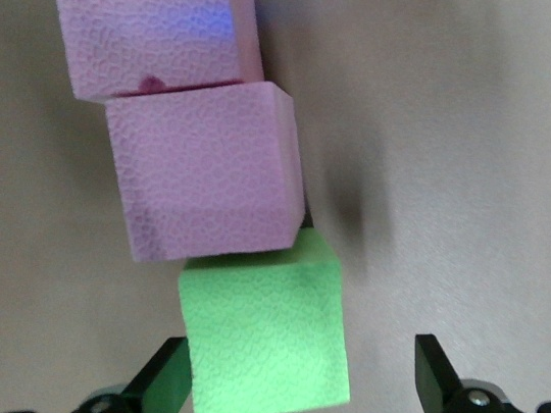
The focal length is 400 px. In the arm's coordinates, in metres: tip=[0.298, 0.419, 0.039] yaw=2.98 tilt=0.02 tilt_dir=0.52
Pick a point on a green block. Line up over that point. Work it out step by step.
Green block: at (265, 344)
Going straight down, the gripper lands at: (302, 341)
Offset right in the image: about -0.012 m
Offset up in the image: about 0.007 m
Image right, in the arm's axes = (cos(yaw), sin(yaw)) = (cos(2.98), sin(2.98)) = (-0.987, 0.161)
Image up, in the arm's axes = (-sin(yaw), cos(yaw)) = (-0.161, -0.987)
Move = offset right * image right + offset up * image up = -0.012 * (-0.987, 0.161) + 0.007 * (-0.161, -0.987) = (0.011, -0.009) m
Goal = tip + move = (0.298, 0.419) + (0.011, -0.009) = (0.309, 0.410) m
Length of the move = sqrt(0.011^2 + (-0.009)^2) = 0.014 m
Lined up to begin with (within 0.02 m)? 0.014 < 0.02, so yes
